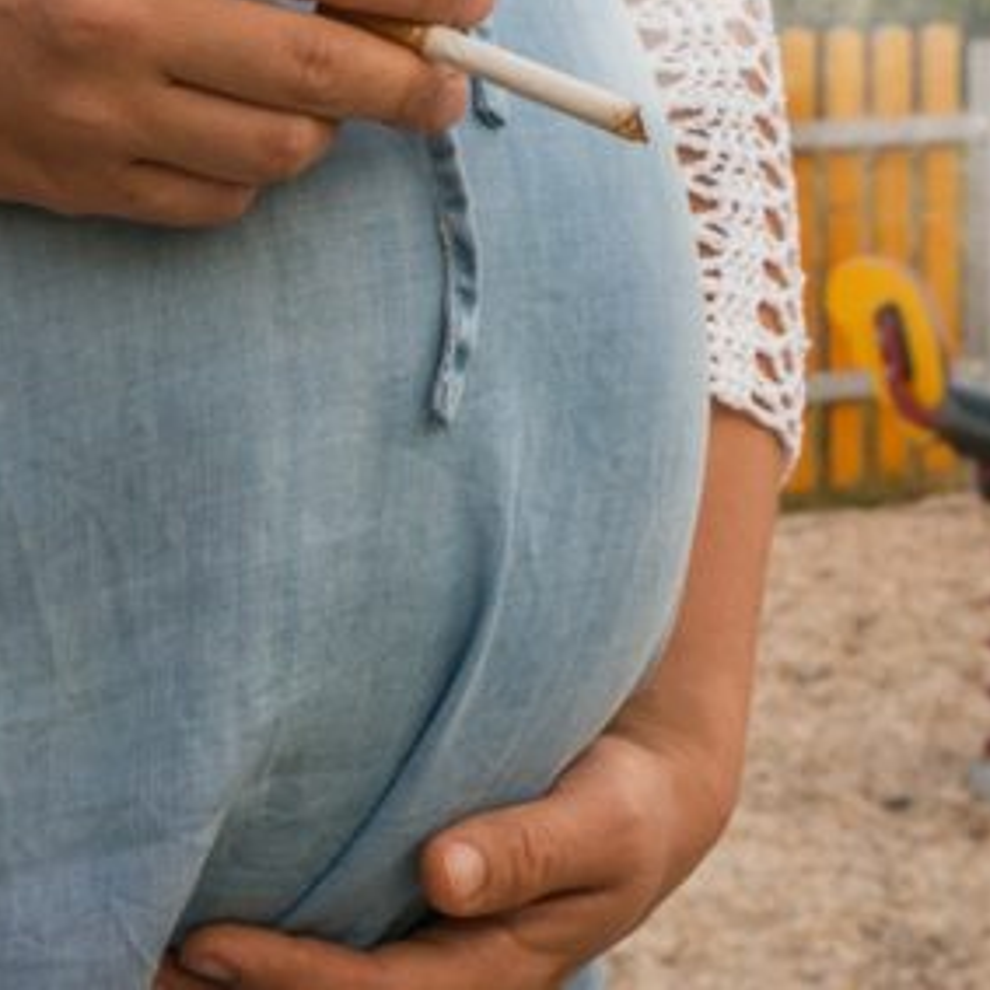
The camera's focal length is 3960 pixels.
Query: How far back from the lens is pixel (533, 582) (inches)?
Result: 38 in
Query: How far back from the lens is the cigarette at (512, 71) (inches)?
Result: 35 in
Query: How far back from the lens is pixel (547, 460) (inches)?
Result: 38 in
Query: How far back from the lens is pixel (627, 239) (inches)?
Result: 39 in
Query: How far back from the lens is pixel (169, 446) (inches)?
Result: 36 in
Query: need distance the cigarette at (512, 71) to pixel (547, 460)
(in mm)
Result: 124 mm
